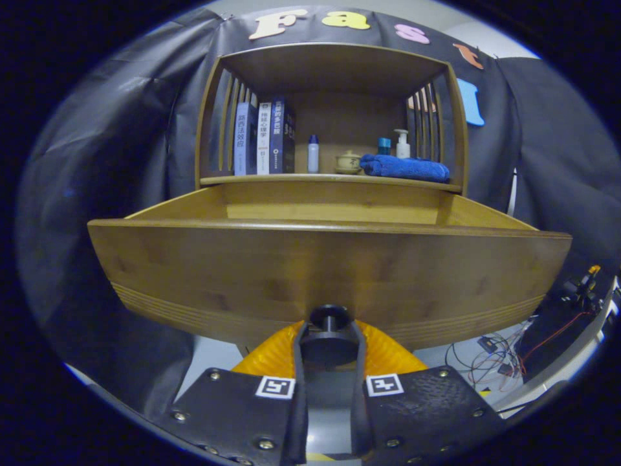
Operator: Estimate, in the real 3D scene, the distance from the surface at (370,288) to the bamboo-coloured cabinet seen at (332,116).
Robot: approximately 70.8cm
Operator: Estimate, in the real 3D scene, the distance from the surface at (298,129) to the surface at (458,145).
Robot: approximately 51.1cm
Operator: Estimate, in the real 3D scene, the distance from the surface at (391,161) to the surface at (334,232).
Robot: approximately 35.4cm
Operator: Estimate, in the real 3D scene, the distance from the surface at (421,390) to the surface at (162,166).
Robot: approximately 86.5cm
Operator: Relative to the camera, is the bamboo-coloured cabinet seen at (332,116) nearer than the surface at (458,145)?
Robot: no
